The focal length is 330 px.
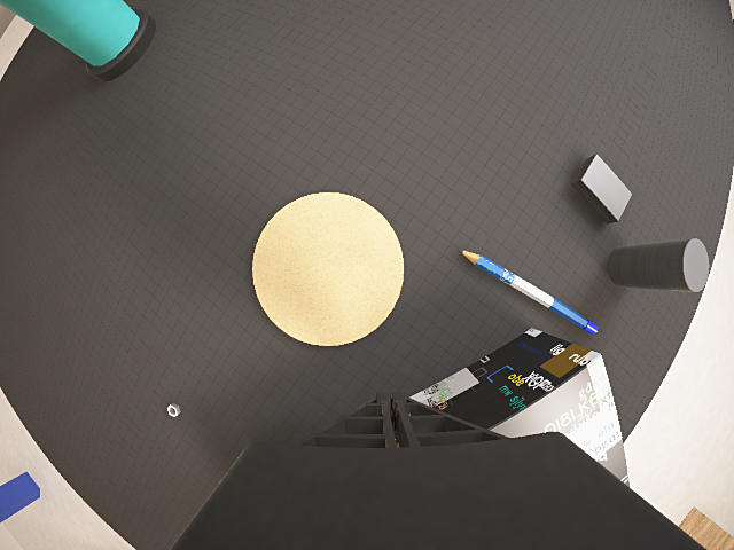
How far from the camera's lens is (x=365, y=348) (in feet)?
0.72

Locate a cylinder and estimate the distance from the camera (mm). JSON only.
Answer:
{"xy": [661, 266], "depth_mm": 150}

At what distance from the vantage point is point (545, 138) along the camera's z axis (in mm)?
212

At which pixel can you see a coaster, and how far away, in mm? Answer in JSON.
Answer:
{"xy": [328, 268], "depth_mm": 216}

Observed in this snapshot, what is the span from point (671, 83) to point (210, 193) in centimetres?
47.3

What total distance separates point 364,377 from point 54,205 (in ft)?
1.18

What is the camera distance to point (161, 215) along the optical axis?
0.23m

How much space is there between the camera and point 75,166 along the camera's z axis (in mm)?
230

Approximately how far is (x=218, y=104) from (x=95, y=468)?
397 millimetres

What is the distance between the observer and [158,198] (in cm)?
22.5

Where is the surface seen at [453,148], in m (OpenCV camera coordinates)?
(0.061, -0.089, 0.216)

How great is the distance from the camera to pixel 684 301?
0.678ft

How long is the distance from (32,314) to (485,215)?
471mm

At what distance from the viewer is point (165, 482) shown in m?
0.23

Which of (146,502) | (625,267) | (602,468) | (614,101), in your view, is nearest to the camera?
(602,468)

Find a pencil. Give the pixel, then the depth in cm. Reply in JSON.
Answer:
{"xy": [530, 291], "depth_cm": 20.7}

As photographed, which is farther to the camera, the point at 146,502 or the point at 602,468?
the point at 146,502

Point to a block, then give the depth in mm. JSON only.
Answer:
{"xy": [602, 189], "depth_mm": 196}

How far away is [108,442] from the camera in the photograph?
0.23m

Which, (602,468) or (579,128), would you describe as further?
(579,128)

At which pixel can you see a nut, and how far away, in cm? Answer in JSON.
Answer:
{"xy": [176, 408], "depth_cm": 22.1}

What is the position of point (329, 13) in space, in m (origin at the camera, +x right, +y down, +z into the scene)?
(-0.032, -0.224, 0.218)
